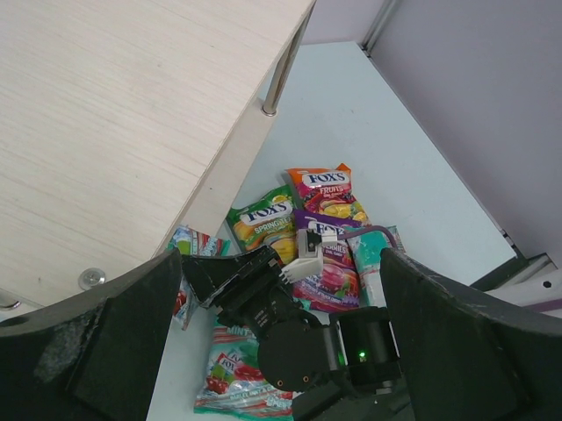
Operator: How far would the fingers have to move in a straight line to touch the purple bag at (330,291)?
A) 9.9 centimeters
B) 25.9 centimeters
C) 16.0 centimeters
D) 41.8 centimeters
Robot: D) 41.8 centimeters
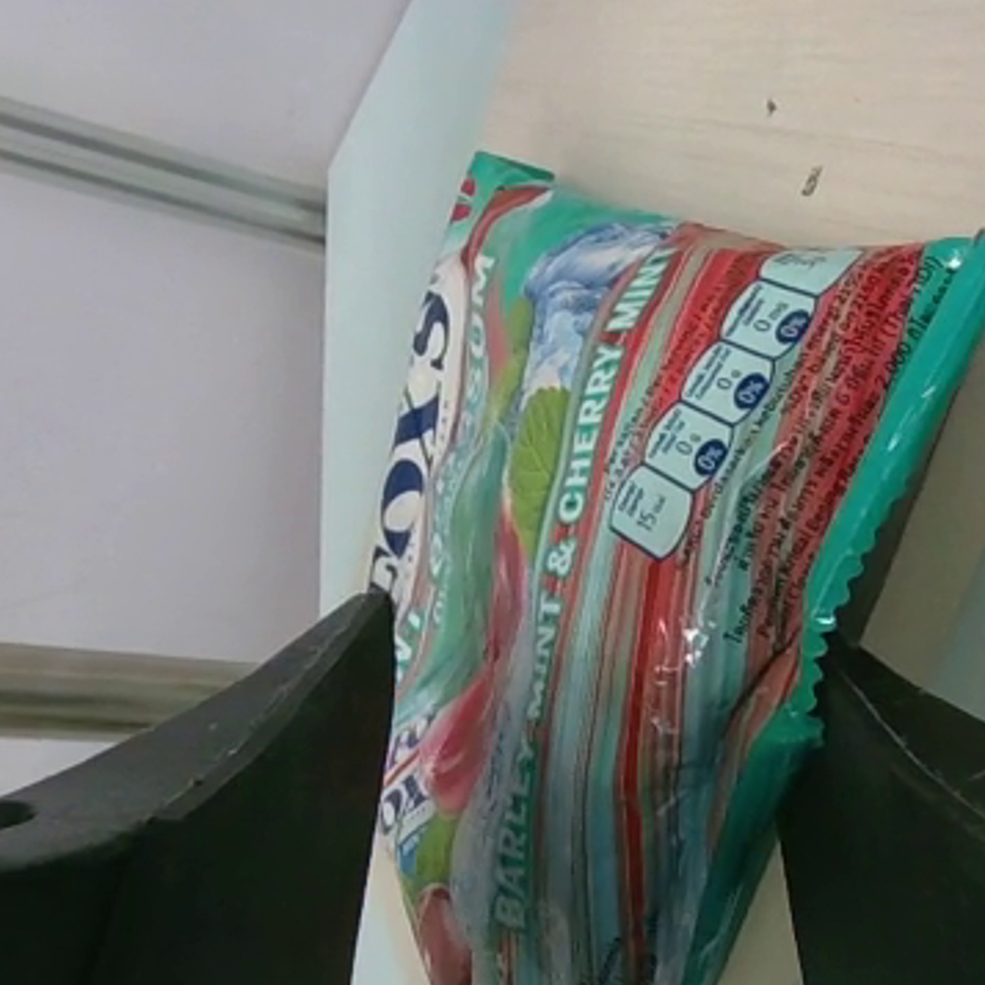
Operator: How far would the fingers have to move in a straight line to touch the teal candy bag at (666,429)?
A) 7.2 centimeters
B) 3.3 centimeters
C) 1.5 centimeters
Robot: B) 3.3 centimeters
